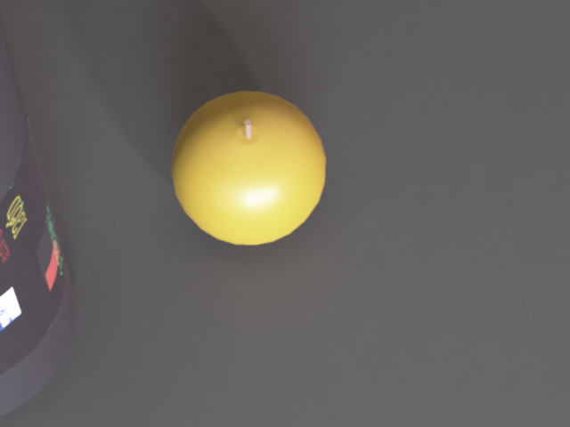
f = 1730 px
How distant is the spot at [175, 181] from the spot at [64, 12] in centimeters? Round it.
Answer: about 11 centimetres
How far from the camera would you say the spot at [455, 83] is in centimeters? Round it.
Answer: about 72 centimetres
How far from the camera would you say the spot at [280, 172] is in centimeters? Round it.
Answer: about 65 centimetres
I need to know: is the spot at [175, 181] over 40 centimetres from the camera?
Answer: yes
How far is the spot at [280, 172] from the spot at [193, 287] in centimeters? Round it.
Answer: about 7 centimetres
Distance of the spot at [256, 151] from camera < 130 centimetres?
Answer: yes
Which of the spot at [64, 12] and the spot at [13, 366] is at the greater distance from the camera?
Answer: the spot at [64, 12]
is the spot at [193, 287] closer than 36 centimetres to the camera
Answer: no
